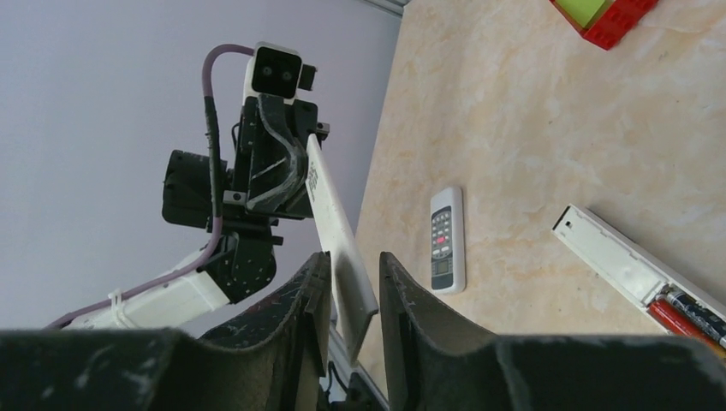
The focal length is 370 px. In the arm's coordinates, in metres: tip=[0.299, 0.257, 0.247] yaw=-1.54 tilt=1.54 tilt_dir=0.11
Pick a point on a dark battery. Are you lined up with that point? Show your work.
Dark battery: at (699, 314)
Spot straight below the gripper: (353, 258)
Offset right in the picture ≈ 0.015 m
Offset up in the picture ≈ 0.002 m
Picture right, in the arm's axes = (cos(yaw), sin(yaw)) = (cos(-1.54), sin(-1.54)) = (0.031, -1.000)
Picture up, in the arm's axes = (-sin(yaw), cos(yaw)) = (1.000, 0.031)
Move = offset right × picture right + offset up × picture up = 0.015 × (0.031, -1.000) + 0.002 × (1.000, 0.031) = (0.002, -0.015) m
Goal = tip + move = (0.299, 0.257) + (0.002, -0.015) = (0.301, 0.242) m
Length of the move = √(0.002² + (-0.015)²) = 0.015 m
Lined up (within 0.02 m)? 0.015 < 0.02, so yes
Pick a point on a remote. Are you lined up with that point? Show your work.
Remote: at (447, 201)
Spot straight below the gripper: (353, 258)
Offset right in the picture ≈ -0.178 m (measured in the arm's xy plane; from this camera angle, the point appears right of the landing spot)
Offset up in the picture ≈ 0.210 m
Picture right, in the arm's axes = (cos(yaw), sin(yaw)) = (cos(-1.54), sin(-1.54)) = (0.031, -1.000)
Picture up, in the arm's axes = (-sin(yaw), cos(yaw)) = (1.000, 0.031)
Move = offset right × picture right + offset up × picture up = -0.178 × (0.031, -1.000) + 0.210 × (1.000, 0.031) = (0.204, 0.185) m
Goal = tip + move = (0.299, 0.257) + (0.204, 0.185) = (0.503, 0.442) m
Length of the move = √(0.204² + 0.185²) = 0.275 m
Lined up (within 0.02 m)? 0.275 ≥ 0.02, so no
